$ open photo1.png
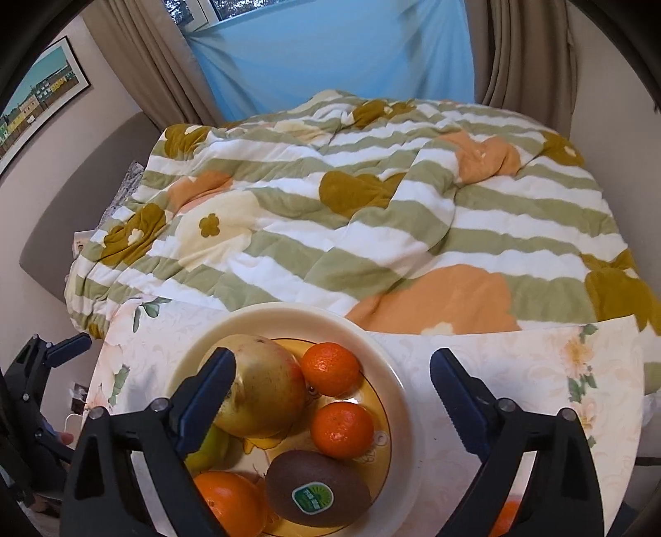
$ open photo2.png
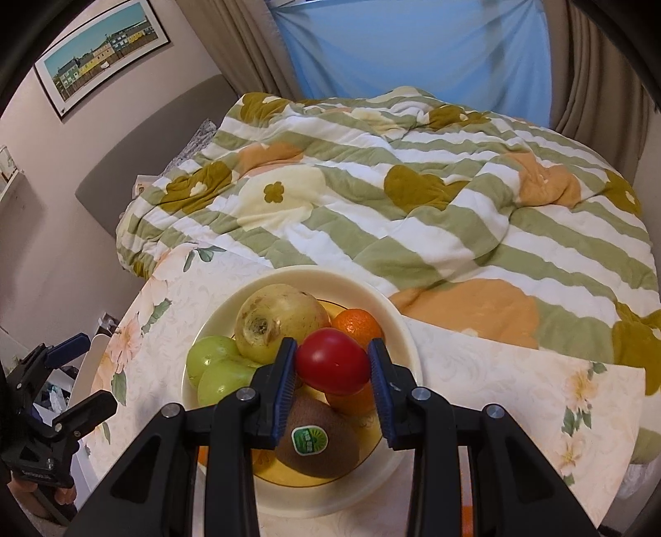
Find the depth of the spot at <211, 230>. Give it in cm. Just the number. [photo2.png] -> 70.8
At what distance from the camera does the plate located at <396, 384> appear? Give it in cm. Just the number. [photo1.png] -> 13.5
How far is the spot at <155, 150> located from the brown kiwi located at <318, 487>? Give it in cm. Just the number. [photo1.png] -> 117.3
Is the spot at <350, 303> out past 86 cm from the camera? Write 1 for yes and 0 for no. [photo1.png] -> 0
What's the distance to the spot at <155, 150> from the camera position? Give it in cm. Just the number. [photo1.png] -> 75.4
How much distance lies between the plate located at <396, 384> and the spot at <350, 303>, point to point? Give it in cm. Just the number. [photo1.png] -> 23.4
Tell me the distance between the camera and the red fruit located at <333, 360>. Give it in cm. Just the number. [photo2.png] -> 9.9
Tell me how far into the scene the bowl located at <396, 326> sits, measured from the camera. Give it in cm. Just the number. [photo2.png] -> 16.7
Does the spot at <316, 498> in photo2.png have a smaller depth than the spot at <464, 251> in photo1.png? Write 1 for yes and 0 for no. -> 1
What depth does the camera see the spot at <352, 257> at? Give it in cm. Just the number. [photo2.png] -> 47.7
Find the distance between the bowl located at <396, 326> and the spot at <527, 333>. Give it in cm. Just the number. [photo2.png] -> 25.2
